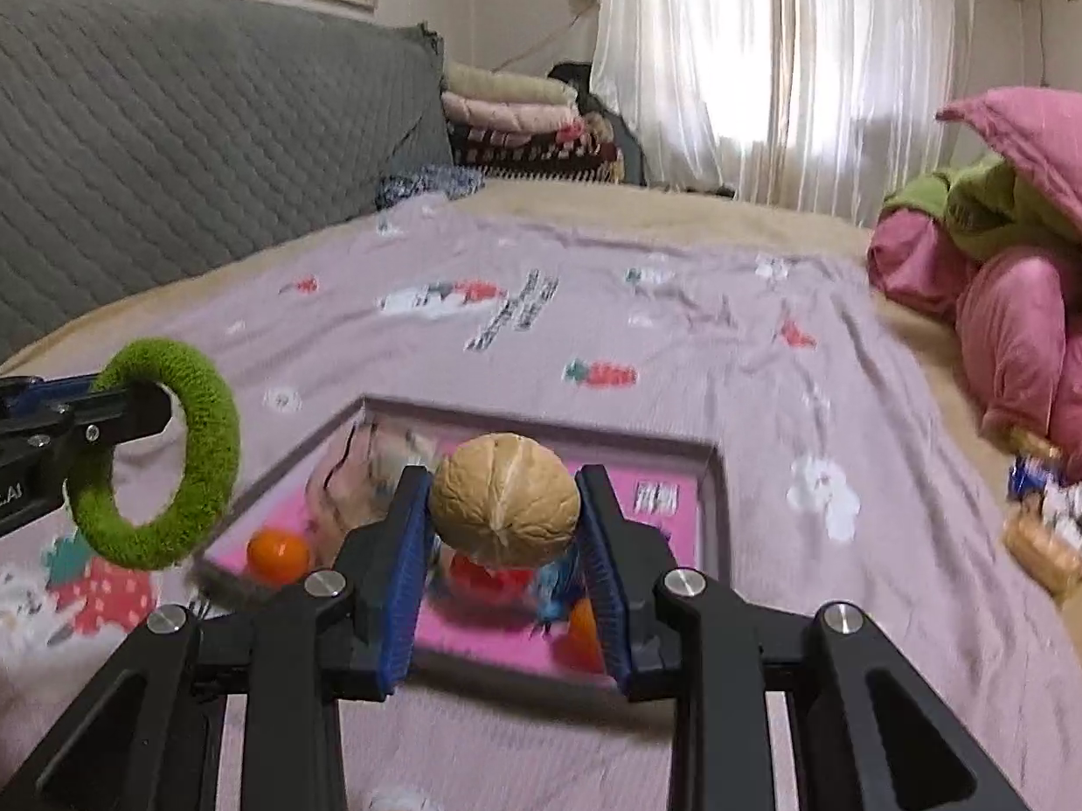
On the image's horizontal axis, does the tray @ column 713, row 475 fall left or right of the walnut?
Right.
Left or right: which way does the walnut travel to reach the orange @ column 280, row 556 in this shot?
Left.
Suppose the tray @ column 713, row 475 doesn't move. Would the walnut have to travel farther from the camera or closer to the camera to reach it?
Farther.
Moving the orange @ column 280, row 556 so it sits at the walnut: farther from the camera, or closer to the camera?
Closer.
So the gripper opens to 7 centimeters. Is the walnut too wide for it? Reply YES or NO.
NO.
